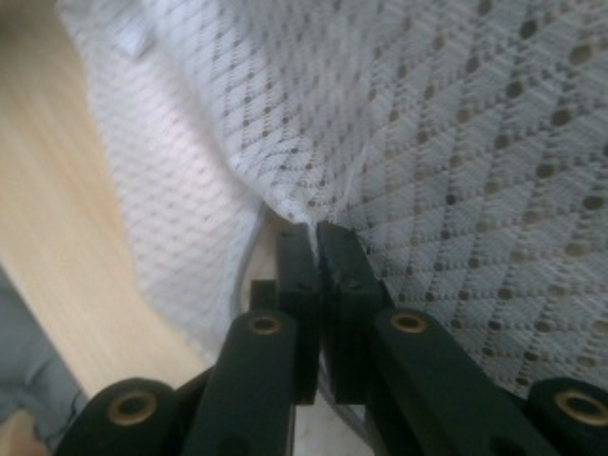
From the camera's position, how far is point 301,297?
7.9 centimetres

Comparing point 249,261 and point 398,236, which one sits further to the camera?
point 249,261

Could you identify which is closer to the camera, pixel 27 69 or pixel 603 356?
pixel 603 356

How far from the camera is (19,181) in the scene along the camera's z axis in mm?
176

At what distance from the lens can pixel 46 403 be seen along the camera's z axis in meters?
0.20

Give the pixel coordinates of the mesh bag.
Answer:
[489, 143]

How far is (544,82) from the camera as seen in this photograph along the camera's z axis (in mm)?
64

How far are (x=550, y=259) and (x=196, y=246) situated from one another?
105 mm

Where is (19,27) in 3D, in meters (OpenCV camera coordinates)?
(-0.140, -0.099, 0.192)

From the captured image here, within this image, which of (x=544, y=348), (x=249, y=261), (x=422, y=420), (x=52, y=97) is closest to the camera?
(x=422, y=420)

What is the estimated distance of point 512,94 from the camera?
6.8cm

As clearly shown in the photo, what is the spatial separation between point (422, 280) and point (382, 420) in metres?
0.03

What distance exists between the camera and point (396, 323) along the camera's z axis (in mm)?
71

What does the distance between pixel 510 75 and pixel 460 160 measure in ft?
0.05

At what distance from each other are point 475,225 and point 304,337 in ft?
0.13

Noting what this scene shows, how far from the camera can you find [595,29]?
2.28 inches

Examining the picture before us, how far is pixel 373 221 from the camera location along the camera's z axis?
3.85 inches

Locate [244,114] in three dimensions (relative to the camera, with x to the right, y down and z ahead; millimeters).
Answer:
(-19, -36, 129)
